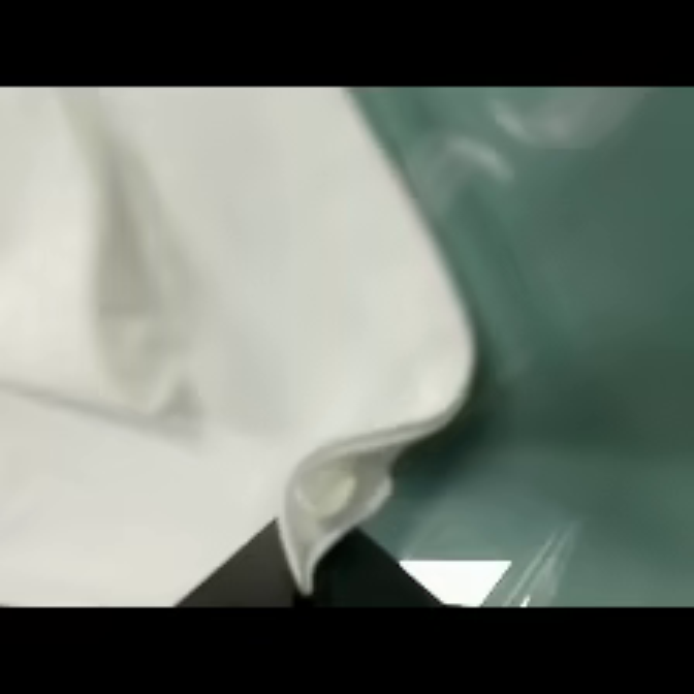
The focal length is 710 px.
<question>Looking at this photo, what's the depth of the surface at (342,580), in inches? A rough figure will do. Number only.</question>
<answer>6</answer>
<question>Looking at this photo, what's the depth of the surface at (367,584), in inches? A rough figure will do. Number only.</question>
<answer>6</answer>
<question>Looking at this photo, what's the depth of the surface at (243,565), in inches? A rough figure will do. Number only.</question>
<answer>6</answer>
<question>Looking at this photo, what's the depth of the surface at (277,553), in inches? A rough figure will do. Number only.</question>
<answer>6</answer>
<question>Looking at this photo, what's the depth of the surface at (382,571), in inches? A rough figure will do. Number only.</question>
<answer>6</answer>
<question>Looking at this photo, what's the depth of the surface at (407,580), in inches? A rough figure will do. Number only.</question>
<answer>6</answer>
